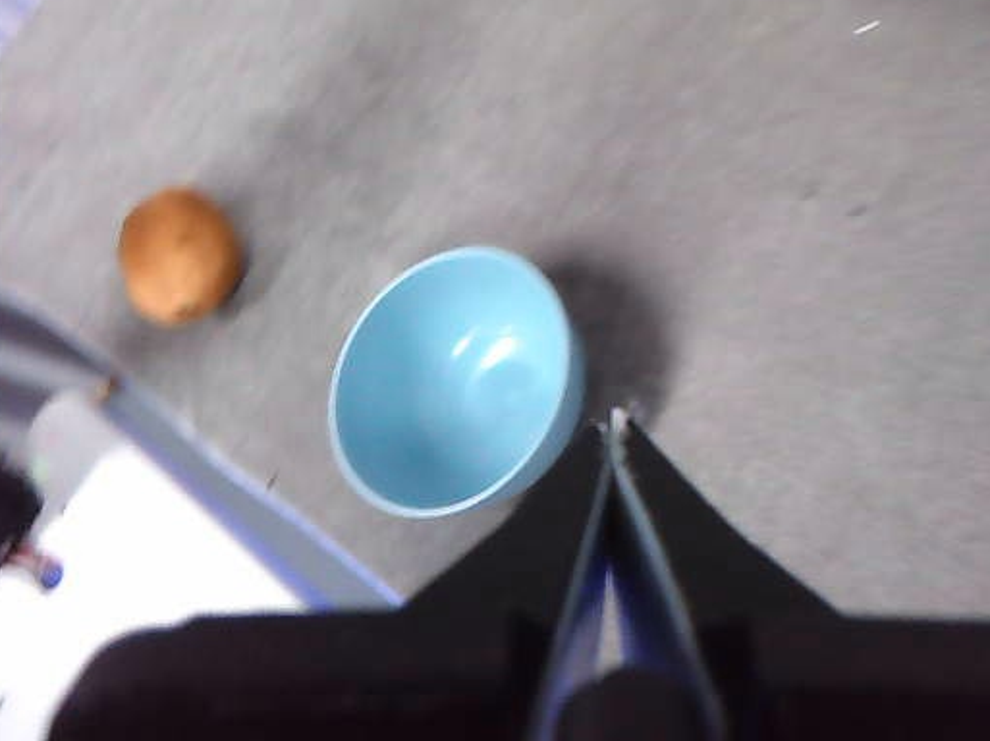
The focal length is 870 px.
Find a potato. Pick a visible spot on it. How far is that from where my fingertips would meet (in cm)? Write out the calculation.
Where the fingertips would meet: pixel (618, 442), depth ≈ 13.4 cm
Potato: pixel (182, 259), depth ≈ 48.9 cm
Forward = object depth − fingertip depth = 48.9 − 13.4 = 35.5 cm
Right of the fingertips ≈ -24.4 cm
Down from the fingertips ≈ -3.4 cm
Distance = √(forward² + right² + down²) = √(35.5² + (-24.4)² + (-3.4)²) = 43.2 cm
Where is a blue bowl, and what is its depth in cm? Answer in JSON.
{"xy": [456, 388], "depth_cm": 43.4}
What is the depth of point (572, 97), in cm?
48.7
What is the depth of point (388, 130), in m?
0.535
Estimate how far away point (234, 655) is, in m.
0.054
